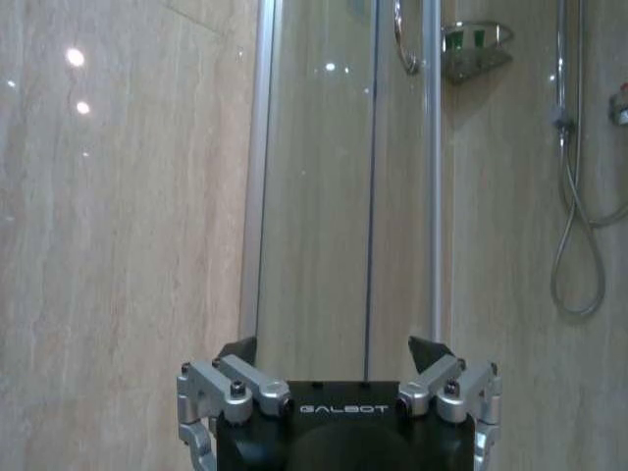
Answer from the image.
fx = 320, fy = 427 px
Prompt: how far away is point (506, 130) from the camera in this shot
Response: 112.6 cm

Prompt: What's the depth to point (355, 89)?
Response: 52.0 cm

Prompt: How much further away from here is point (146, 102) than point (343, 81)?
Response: 10.1 cm

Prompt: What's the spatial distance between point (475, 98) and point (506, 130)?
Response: 16.4 cm

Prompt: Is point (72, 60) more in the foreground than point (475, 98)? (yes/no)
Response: yes

